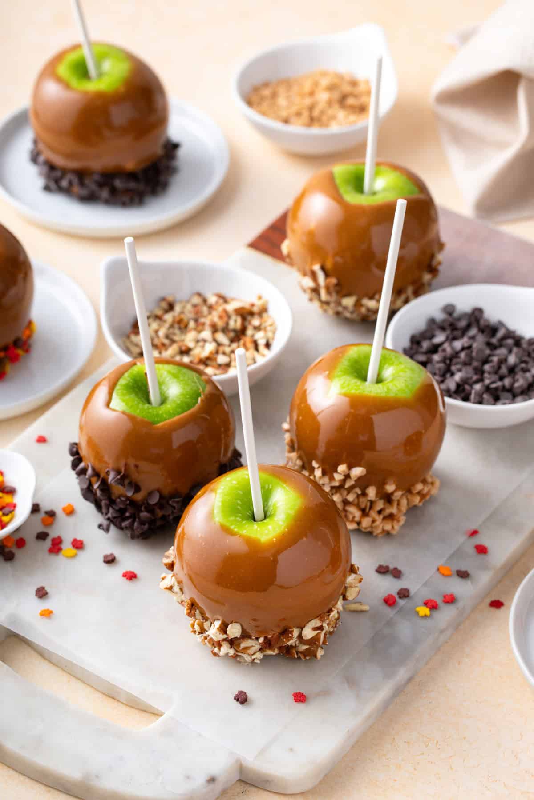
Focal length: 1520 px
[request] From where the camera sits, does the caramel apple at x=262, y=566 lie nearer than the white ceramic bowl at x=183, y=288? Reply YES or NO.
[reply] YES
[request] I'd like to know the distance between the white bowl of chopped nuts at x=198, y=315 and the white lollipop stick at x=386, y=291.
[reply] Close to 17.0 cm.
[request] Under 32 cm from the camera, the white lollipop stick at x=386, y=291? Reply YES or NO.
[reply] NO
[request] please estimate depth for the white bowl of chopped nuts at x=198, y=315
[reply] The camera is 83.1 cm from the white bowl of chopped nuts at x=198, y=315.
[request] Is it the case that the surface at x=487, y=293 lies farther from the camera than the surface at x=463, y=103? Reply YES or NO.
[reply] NO
